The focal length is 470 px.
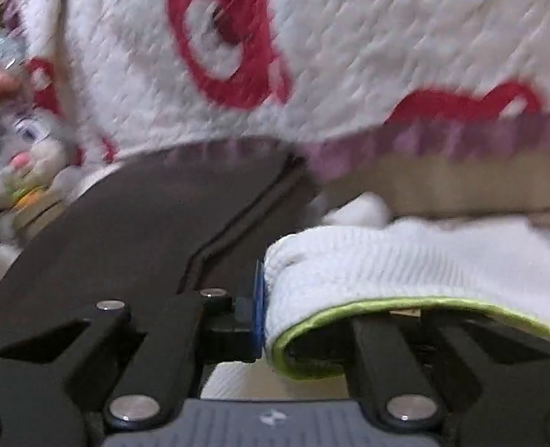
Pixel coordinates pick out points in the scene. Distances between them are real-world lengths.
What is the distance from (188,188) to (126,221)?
6.7cm

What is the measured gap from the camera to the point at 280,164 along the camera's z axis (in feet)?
1.42

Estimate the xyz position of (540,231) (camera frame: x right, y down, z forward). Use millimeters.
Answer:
(286, 12, 456)

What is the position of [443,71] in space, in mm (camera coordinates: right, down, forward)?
(169, -150, 438)

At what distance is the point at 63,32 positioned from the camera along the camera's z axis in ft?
2.16

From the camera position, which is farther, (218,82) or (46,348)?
(218,82)

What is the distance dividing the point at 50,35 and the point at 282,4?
413mm

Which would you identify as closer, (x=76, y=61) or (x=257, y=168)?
(x=257, y=168)

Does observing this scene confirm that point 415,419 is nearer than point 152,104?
Yes

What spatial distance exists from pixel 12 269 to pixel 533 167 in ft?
1.73

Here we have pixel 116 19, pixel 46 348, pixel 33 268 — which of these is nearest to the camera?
pixel 46 348

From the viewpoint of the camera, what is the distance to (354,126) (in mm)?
515

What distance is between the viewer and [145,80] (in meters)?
0.65

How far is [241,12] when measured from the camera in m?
0.50

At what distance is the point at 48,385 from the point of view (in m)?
0.07

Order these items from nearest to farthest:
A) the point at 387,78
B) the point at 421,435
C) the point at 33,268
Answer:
1. the point at 421,435
2. the point at 33,268
3. the point at 387,78

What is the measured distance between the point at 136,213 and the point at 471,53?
0.35 meters

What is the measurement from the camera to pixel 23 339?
0.271 ft

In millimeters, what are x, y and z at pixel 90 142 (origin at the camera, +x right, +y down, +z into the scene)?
(-287, -124, 697)

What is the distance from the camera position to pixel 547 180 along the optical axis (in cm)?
45.6

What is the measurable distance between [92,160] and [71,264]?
374 mm

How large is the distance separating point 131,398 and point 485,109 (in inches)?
18.19

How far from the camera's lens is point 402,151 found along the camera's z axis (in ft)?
1.67
